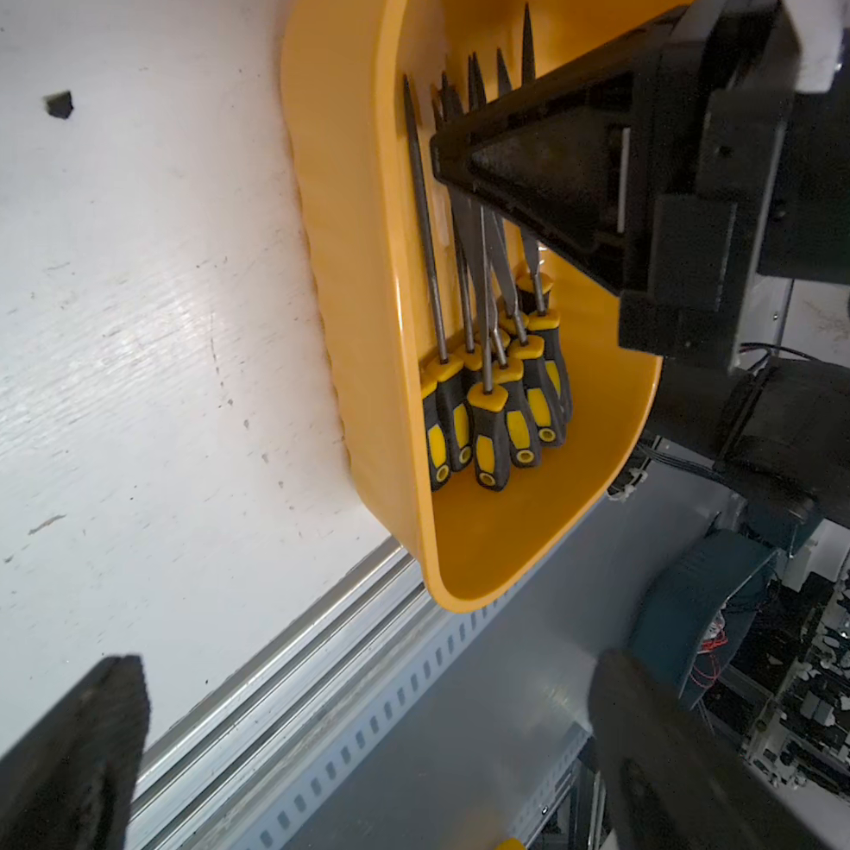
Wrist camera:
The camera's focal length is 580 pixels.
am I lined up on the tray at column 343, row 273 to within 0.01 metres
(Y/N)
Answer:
N.
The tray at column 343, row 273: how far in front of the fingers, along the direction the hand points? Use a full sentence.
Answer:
In the gripper's forward direction, the gap from the tips to the tray at column 343, row 273 measures 11.4 centimetres.
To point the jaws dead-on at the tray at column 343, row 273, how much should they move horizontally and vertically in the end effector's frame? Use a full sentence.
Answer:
Aligning the claw with the tray at column 343, row 273 in the gripper frame takes 1.0 centimetres left and 2.5 centimetres up.
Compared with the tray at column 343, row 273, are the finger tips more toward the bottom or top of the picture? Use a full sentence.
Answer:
The finger tips are nearer the bottom of the picture than the tray at column 343, row 273.
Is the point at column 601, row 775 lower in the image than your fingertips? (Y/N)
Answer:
Y.
